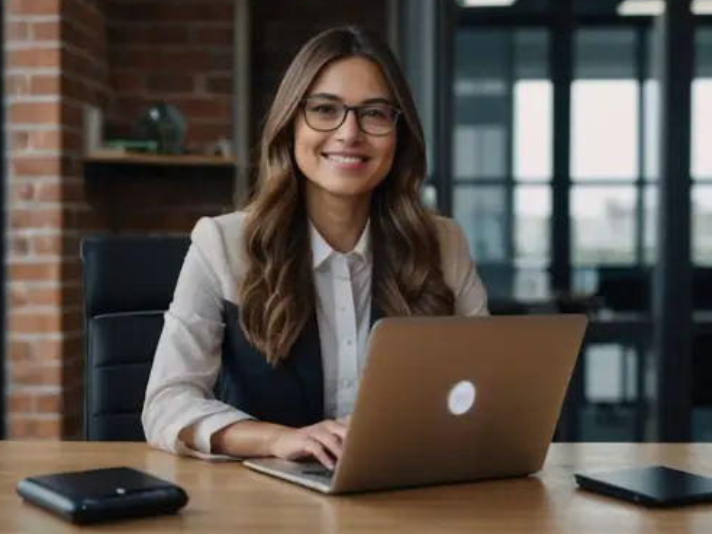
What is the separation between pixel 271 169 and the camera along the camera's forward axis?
202cm

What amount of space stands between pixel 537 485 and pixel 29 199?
2278 millimetres

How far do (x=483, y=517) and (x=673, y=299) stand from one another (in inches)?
100

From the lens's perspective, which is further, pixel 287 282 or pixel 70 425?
pixel 70 425

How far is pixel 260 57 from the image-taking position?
4204 mm

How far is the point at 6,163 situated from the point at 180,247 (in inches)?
59.0

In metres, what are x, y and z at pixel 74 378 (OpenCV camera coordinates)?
(-0.84, 0.33, 3.51)

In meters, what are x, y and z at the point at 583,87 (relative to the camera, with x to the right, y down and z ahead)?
(0.73, -0.57, 3.78)

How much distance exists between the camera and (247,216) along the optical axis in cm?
201

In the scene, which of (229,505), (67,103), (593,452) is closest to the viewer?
(229,505)

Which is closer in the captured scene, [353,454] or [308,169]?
[353,454]

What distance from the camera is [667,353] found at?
3.73 meters

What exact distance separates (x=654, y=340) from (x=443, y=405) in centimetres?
250

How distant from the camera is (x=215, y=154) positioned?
150 inches

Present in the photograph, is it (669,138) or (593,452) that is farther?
(669,138)

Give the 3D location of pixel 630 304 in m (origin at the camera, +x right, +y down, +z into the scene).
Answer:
(0.87, 0.12, 3.78)

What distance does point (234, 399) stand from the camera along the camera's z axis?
1.96 metres

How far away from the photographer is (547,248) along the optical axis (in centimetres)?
381

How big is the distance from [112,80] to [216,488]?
2724 mm

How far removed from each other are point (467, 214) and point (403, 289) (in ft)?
6.21

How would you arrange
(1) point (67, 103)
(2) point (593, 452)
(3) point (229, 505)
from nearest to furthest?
(3) point (229, 505), (2) point (593, 452), (1) point (67, 103)

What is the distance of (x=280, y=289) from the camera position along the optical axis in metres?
1.92

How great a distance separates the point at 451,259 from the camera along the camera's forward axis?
2111 millimetres
